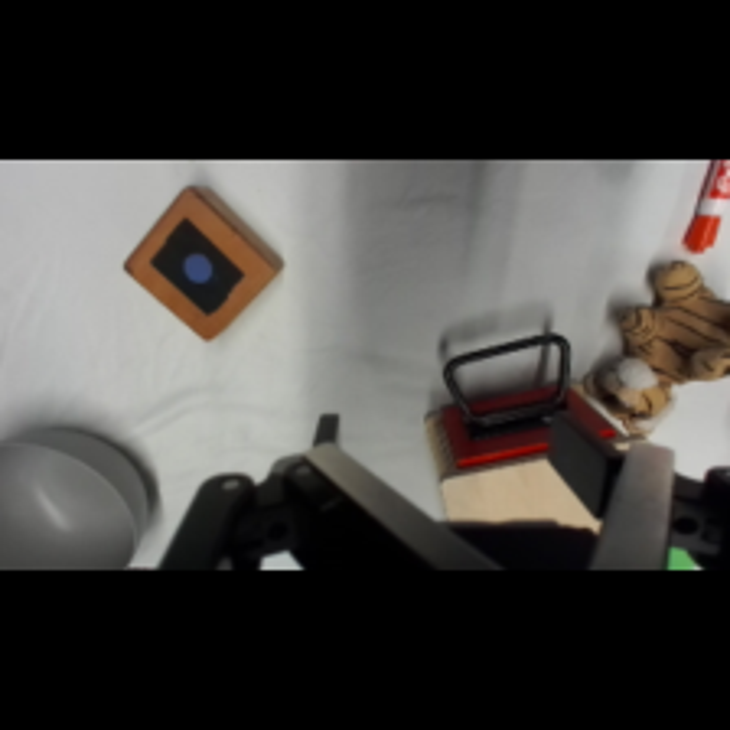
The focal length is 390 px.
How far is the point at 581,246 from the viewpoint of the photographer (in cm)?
34.1

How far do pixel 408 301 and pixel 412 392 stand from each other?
91 millimetres

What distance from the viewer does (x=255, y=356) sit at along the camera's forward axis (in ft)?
1.25

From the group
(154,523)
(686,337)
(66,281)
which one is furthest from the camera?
(154,523)

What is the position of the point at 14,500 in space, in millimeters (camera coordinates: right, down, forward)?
(-380, 141, 426)

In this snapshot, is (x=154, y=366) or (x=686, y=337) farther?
(x=154, y=366)

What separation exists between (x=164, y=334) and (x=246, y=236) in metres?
0.13

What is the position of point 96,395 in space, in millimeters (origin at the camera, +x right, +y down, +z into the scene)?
(-274, 26, 399)

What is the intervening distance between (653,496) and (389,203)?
0.30 metres

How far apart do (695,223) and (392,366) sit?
0.28 metres

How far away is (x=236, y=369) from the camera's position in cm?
38.7

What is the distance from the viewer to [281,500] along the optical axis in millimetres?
105

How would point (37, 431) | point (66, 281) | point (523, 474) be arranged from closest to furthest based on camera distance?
point (523, 474) → point (66, 281) → point (37, 431)

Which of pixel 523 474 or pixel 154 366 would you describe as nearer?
pixel 523 474

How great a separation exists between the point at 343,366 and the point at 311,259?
0.344 ft

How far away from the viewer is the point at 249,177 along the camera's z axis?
0.33 metres

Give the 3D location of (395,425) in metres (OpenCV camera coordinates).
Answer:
(0.030, 0.057, 0.405)

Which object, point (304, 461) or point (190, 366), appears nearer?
point (304, 461)

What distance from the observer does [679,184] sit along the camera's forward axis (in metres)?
0.32

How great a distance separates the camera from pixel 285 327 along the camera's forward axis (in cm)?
37.1

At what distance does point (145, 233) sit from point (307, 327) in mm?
162

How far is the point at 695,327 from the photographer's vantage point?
32.3 centimetres

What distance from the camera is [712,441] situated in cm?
40.4
